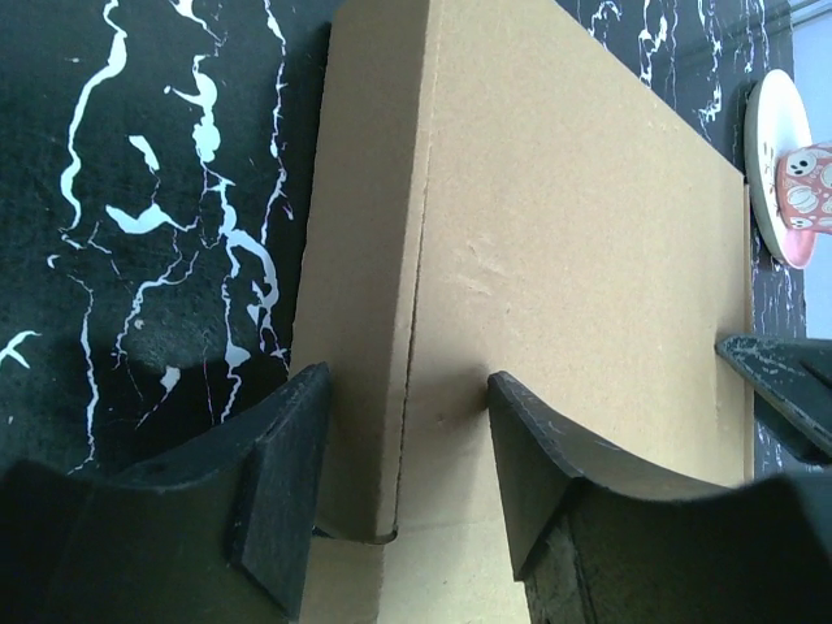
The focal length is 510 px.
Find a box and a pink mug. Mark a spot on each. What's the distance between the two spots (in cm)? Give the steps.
Box: pixel (518, 215), depth: about 16.1 cm
Pink mug: pixel (804, 169), depth: about 49.3 cm
Gap in the image plane: about 36.5 cm
Depth gap = 49.3 - 16.1 = 33.2 cm
Total distance = sqrt(gap in the image plane^2 + depth gap^2) = sqrt(36.5^2 + 33.2^2) = 49.3 cm
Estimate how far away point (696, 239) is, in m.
0.25
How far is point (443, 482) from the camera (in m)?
0.14
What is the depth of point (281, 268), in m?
0.18
